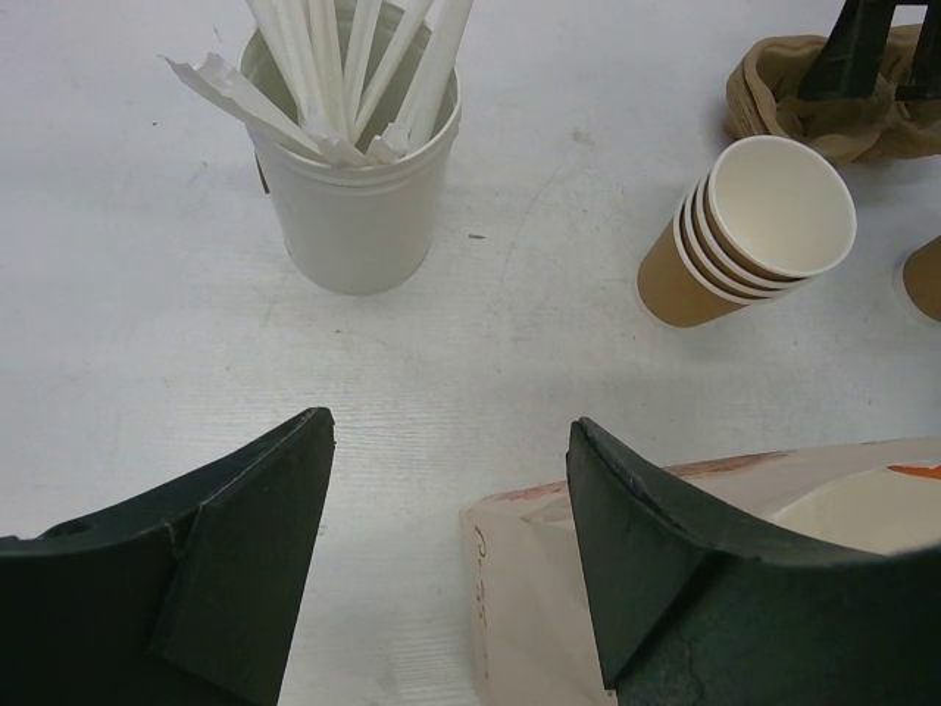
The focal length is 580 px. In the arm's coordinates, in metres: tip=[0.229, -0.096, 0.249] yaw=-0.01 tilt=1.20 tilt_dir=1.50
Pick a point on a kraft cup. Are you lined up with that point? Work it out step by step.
Kraft cup: at (780, 206)
Where the gripper would land, going straight down: (401, 496)
Gap right in the image: about 0.208 m
Gap up in the image: about 0.163 m
Image right, in the arm's axes = (cos(yaw), sin(yaw)) = (cos(-0.01), sin(-0.01)) = (1.000, -0.010)
Image up, in the arm's axes = (-sin(yaw), cos(yaw)) = (0.010, 1.000)
Move = gap right * image right + gap up * image up = 0.208 * (1.000, -0.010) + 0.163 * (0.010, 1.000) = (0.210, 0.161) m
Target = tip + move = (0.229, -0.096) + (0.210, 0.161) = (0.439, 0.065) m
Distance to move = sqrt(0.210^2 + 0.161^2) = 0.265 m
Lined up (within 0.02 m)? 0.265 >= 0.02, so no
